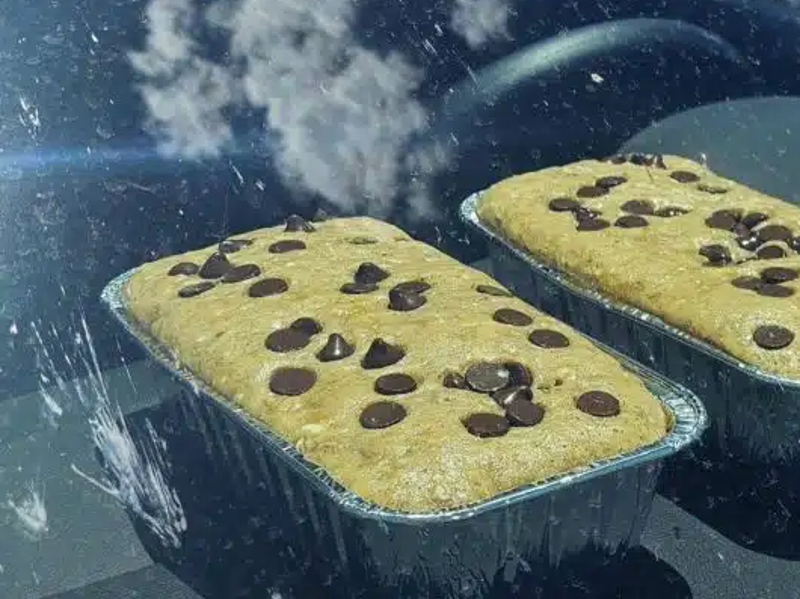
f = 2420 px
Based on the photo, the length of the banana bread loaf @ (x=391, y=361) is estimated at 0.21 m.
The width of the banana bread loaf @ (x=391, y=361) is 0.10 m.
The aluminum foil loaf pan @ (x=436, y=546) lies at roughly 0.90 m from the camera.
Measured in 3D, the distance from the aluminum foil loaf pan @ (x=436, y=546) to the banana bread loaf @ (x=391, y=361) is 0.07 m.
